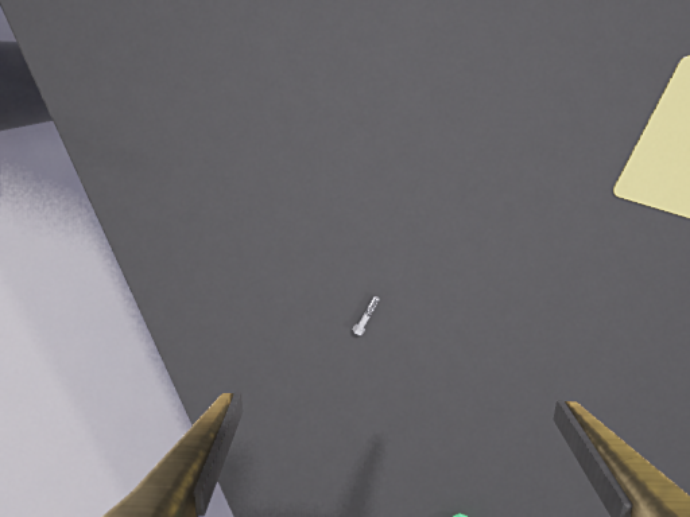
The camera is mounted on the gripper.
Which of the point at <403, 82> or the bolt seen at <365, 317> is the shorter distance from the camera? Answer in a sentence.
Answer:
Comparing the point at <403, 82> with the bolt seen at <365, 317>, the nearer to the camera is the point at <403, 82>.
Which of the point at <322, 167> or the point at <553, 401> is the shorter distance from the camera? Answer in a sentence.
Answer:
Comparing the point at <322, 167> with the point at <553, 401>, the nearer to the camera is the point at <322, 167>.
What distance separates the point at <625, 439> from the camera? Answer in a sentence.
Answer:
The distance from the camera to the point at <625, 439> comes out to 9.4 in.
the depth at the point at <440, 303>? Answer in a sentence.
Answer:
From the lens, the point at <440, 303> is about 8.4 in away.
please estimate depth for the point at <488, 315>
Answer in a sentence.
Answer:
The distance between the lens and the point at <488, 315> is 8.5 in.
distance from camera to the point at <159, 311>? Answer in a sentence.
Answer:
The distance between the lens and the point at <159, 311> is 8.7 in.
